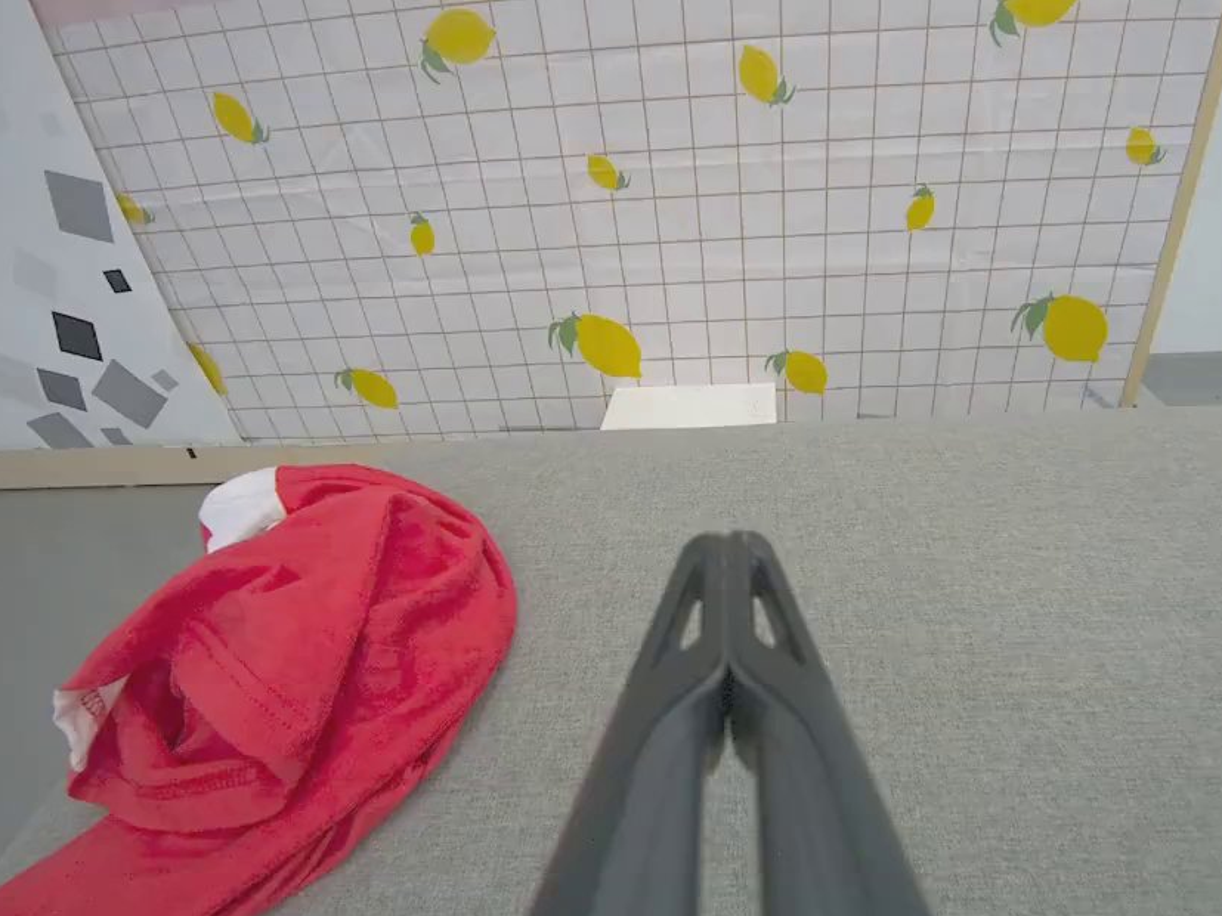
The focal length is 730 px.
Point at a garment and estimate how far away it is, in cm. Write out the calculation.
Pixel: (263, 705)
Edge pixels: (55, 711), (292, 893)
Size in the image = sqrt((292 - 55)^2 + (893 - 711)^2) = 299 px
Physical size ≈ 10.0 cm
Depth = focal length * physical size / size in the image = 730 * 10.0 / 299 = 24.4 cm
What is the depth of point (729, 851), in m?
0.233
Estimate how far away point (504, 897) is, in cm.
22.9
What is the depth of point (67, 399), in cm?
105.2
